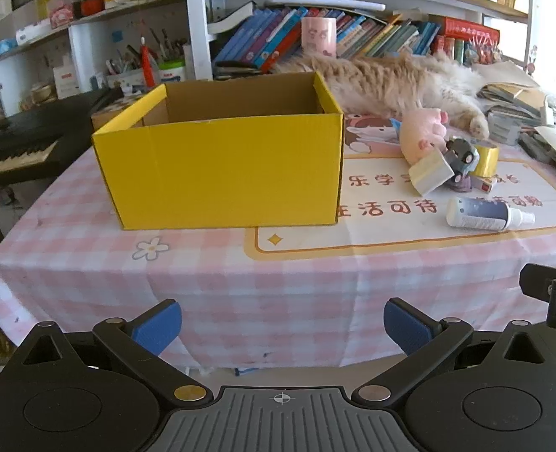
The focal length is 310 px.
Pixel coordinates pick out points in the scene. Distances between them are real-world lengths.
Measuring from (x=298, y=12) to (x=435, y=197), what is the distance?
2.052ft

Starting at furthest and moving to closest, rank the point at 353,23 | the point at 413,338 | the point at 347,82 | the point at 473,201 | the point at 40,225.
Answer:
the point at 353,23 → the point at 347,82 → the point at 40,225 → the point at 473,201 → the point at 413,338

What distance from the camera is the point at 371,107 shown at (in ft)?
1.914

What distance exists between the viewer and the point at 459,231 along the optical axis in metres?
0.304

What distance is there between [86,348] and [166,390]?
0.042m

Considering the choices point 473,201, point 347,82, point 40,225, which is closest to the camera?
point 473,201

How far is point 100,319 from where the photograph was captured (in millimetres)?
328

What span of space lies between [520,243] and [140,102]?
0.486 metres

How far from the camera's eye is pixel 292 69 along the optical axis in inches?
23.53

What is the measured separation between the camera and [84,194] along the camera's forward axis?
1.310 feet

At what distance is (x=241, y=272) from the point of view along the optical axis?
27.6 centimetres

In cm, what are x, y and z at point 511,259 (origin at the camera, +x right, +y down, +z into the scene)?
(25.0, 3.7, 26.8)

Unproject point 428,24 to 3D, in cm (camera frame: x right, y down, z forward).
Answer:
(42.4, -57.0, 67.9)

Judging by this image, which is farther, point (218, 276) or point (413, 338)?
point (218, 276)

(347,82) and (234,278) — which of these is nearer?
(234,278)

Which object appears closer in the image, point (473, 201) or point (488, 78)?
point (473, 201)

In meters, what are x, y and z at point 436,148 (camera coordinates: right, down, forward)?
(0.212, -0.104, 0.373)

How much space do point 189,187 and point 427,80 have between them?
0.540 metres

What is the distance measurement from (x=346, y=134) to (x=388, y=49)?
425mm

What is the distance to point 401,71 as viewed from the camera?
1.843ft

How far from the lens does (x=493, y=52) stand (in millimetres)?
654

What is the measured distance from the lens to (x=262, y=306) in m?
0.298

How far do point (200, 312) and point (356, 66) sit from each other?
21.18 inches
